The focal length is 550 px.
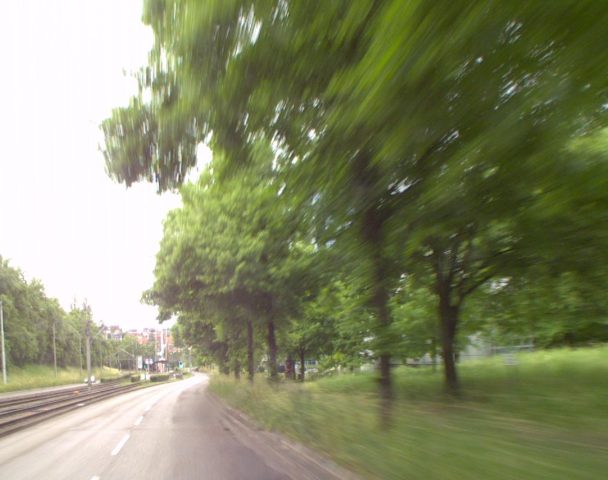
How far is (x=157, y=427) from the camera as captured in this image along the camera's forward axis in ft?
48.1

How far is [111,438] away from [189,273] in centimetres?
693

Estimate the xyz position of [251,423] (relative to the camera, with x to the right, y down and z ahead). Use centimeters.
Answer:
(-140, 488, 1452)

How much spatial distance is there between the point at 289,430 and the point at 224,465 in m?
2.31

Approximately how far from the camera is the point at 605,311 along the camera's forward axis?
17.9m

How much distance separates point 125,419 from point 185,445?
7265 mm

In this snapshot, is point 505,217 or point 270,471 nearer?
point 270,471

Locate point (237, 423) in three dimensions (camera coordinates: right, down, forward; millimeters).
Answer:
(-1998, 5486, 16216)

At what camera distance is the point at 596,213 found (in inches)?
553

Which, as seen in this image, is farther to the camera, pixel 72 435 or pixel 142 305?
pixel 142 305

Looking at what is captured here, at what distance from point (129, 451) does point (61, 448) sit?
1.58 meters

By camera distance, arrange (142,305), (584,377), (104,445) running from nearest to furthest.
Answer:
1. (104,445)
2. (142,305)
3. (584,377)

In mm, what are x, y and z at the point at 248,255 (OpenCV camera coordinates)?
(-1725, 435, 16859)

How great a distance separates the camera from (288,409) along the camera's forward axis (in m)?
11.9

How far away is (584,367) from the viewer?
23127mm

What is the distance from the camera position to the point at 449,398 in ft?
65.1

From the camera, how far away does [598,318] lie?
18463mm

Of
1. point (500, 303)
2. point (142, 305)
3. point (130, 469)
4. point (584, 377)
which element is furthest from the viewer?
point (500, 303)

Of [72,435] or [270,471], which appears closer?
[270,471]

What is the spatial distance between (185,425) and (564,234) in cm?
1418

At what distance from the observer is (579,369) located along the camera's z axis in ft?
74.9

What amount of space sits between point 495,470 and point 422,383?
19.7 meters

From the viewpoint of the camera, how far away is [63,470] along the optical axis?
7.61m
